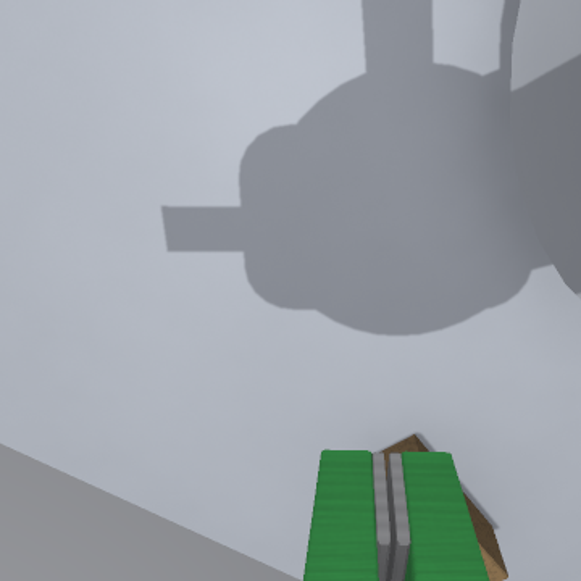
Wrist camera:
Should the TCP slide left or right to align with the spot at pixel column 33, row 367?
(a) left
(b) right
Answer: a
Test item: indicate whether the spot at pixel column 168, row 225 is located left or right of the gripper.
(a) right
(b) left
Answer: b
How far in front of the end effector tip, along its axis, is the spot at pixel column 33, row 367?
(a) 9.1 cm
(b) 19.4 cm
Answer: a
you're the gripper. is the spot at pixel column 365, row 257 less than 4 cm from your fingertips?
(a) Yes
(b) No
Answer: b
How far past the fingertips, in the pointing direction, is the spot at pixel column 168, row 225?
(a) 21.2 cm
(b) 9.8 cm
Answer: b
